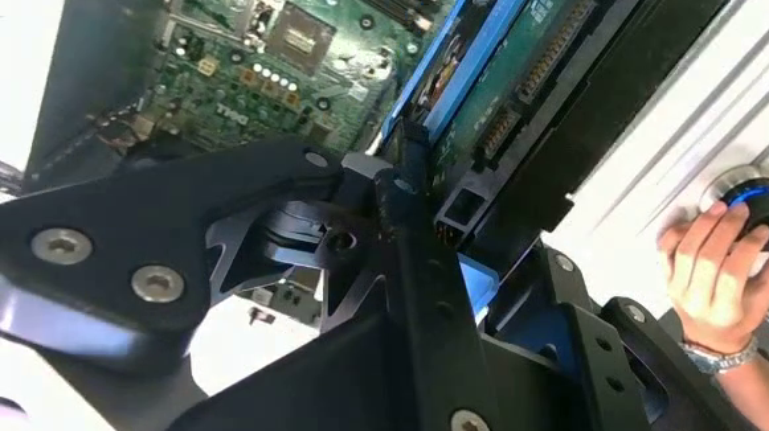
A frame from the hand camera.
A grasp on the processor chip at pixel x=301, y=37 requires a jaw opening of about 4.1 cm.
